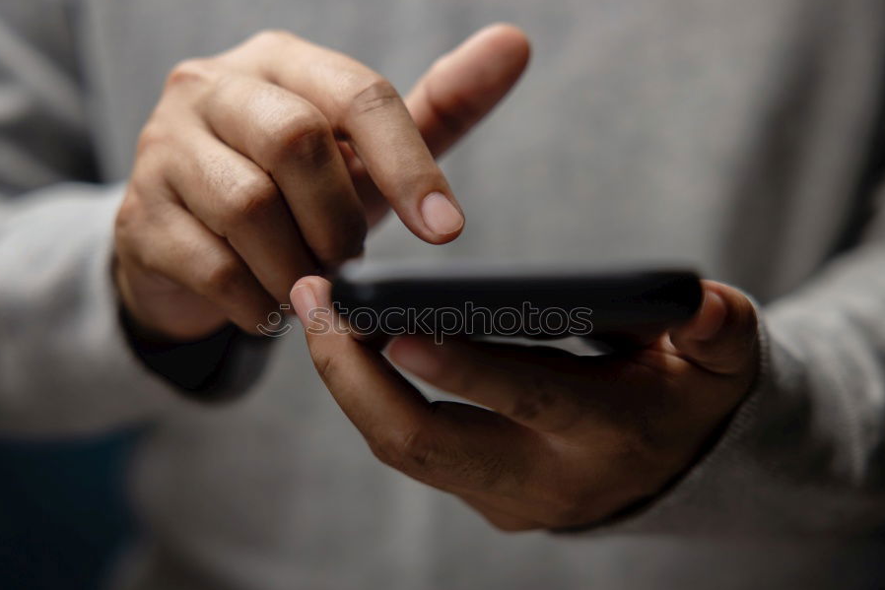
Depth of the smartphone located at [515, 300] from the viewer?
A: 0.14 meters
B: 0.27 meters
B
